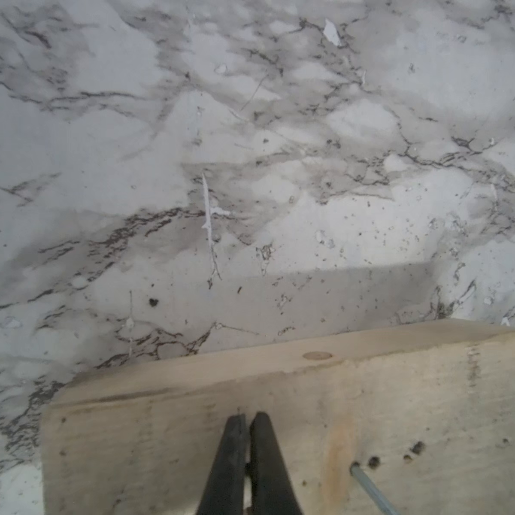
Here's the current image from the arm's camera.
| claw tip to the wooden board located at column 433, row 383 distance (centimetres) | 6.9 |
